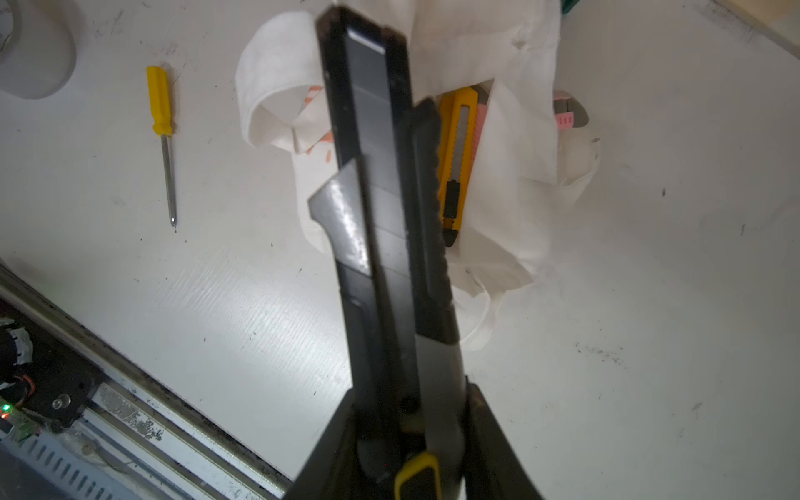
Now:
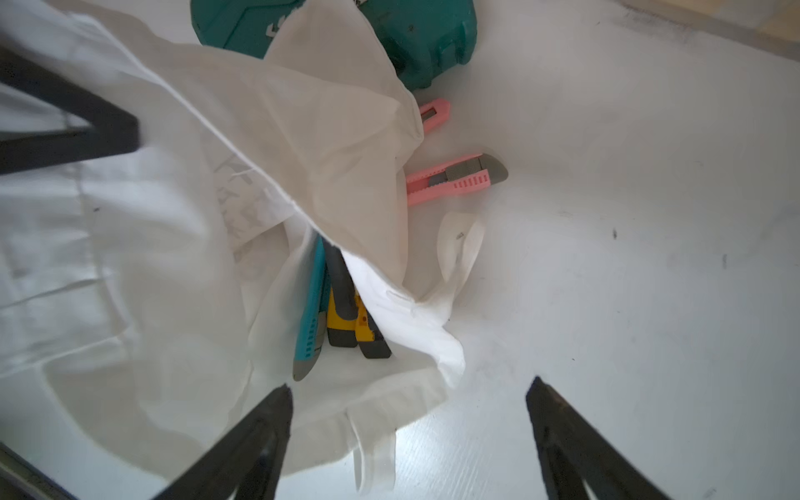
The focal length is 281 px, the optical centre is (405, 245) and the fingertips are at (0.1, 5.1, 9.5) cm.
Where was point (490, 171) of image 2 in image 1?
[575, 115]
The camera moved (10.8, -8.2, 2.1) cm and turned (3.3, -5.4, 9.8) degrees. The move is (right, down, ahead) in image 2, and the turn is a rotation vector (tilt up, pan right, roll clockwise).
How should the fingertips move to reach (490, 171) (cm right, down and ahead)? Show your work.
Match in image 1: (575, 115)
Lens distortion: small
Without the rotation = (575, 115) rotated by (-3.3, 5.4, -9.8) degrees = (583, 97)
Shift in x = 583 - 490 = 93 px
Pixels from centre = 583 - 405 = 178 px
Depth = (focal length * move right - pixels from centre * move ahead) / shift = (281 * 10.8 - 178 * 2.1) / 93 = (3034.8 - 373.8) / 93 = 2661 / 93 = 28.6 cm
Right of the camera ~ 8.7 cm
Down from the camera ~ -7.0 cm
Offset = (right, down, depth) - fingertips = (8.7, -7.0, 28.6) - (0.1, 5.1, 9.5) = (8.6, -12.1, 19.1) cm
Between the fingers? no
